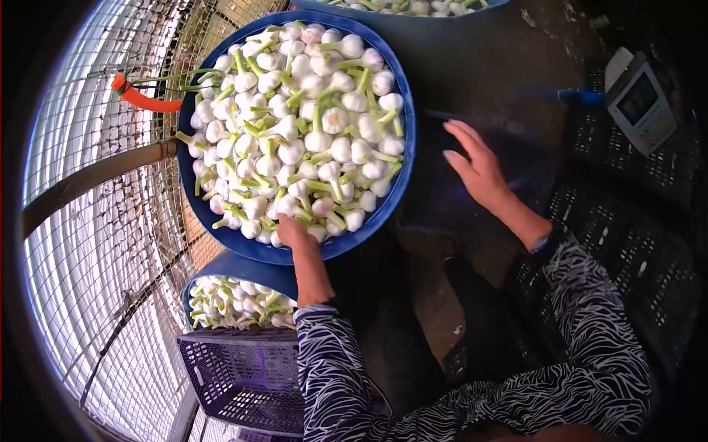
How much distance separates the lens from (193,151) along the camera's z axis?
0.429 metres

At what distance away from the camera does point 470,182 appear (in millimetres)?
290

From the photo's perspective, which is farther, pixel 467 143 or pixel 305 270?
pixel 305 270

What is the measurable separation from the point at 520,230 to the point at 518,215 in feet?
0.078

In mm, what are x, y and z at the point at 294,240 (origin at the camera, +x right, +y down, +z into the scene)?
(-130, 39, 405)

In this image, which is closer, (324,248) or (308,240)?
(308,240)

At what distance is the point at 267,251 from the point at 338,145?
33.4cm

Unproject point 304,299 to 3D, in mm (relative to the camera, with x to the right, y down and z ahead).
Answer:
(-97, 128, 337)

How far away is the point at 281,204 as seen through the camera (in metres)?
0.503

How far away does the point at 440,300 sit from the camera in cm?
102.0

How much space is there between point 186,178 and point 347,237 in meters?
0.459

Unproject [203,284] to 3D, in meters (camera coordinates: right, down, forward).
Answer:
(-0.440, 0.178, 0.481)

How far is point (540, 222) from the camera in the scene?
25.3 cm

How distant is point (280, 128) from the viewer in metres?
0.432

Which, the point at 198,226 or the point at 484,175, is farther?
the point at 198,226

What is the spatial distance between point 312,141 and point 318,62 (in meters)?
0.177

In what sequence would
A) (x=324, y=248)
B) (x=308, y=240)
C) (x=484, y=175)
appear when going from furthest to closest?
(x=324, y=248) > (x=308, y=240) > (x=484, y=175)

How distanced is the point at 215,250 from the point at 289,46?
73.3 centimetres

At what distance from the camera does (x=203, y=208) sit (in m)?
0.480

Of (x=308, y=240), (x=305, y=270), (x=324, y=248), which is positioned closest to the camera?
(x=305, y=270)

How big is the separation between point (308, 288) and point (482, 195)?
1.004ft

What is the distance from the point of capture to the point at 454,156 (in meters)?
0.301

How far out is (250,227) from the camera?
516 millimetres
